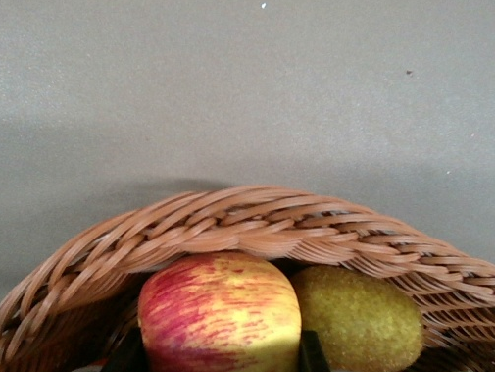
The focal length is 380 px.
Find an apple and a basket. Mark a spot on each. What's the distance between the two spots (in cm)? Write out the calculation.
Apple: at (219, 314), depth: about 13.1 cm
Basket: at (491, 321), depth: about 18.3 cm
Difference across the image: about 12.9 cm
Depth difference = 18.3 - 13.1 = 5.2 cm
Distance = sqrt(difference across the image^2 + depth difference^2) = sqrt(12.9^2 + 5.2^2) = 13.9 cm
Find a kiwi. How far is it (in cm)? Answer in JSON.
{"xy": [365, 319], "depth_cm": 15.8}
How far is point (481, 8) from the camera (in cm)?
19.8
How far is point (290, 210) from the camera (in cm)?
14.3
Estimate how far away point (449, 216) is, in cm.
22.2
